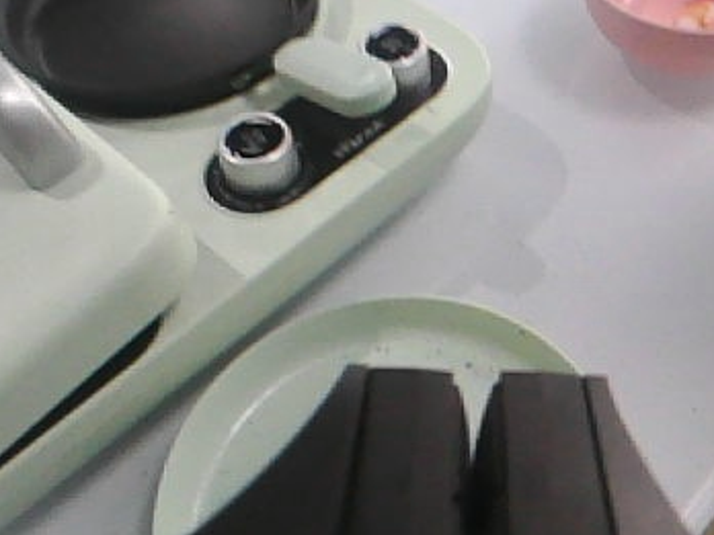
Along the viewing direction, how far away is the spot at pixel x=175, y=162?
About 470 millimetres.
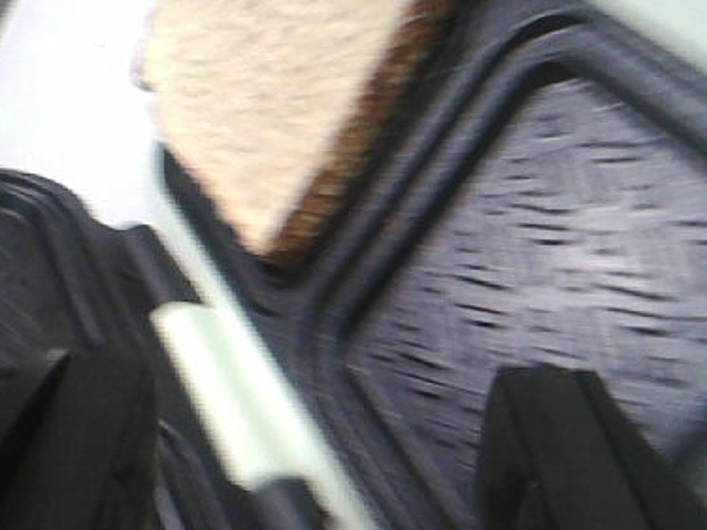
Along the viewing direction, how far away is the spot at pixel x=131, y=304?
About 303 millimetres.
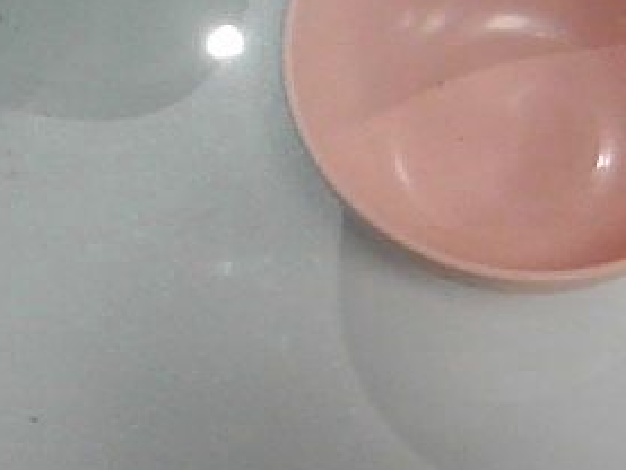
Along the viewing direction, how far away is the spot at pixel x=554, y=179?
About 336 millimetres.
